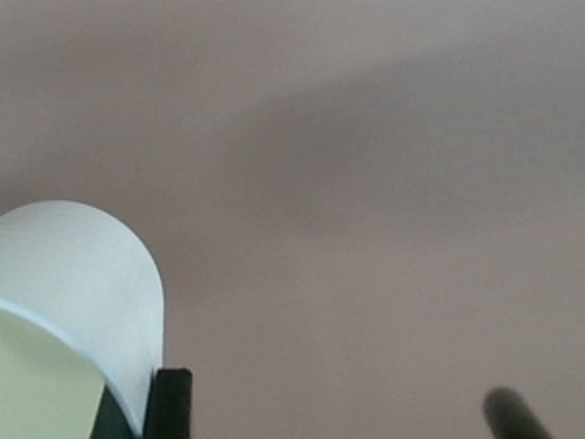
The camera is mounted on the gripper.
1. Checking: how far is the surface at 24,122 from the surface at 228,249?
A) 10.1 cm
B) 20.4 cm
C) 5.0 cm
A
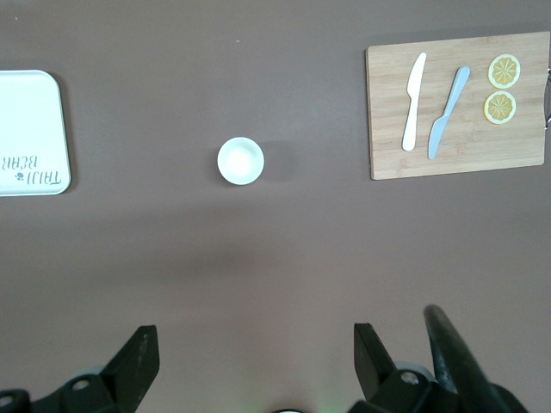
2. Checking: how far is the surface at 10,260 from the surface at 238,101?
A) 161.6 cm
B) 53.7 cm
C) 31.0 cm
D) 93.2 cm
B
